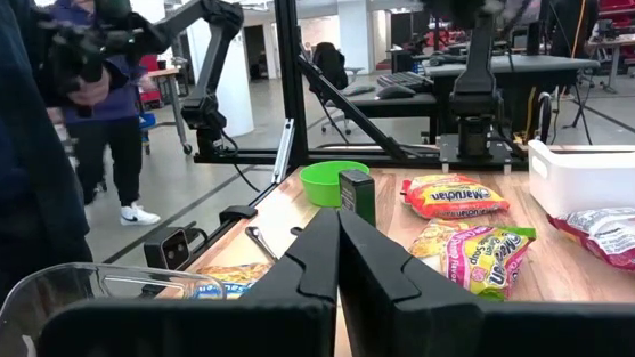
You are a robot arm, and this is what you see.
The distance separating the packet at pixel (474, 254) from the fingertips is 31 centimetres.
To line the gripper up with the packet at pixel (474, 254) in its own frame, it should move 16 centimetres to the right and 16 centimetres down.
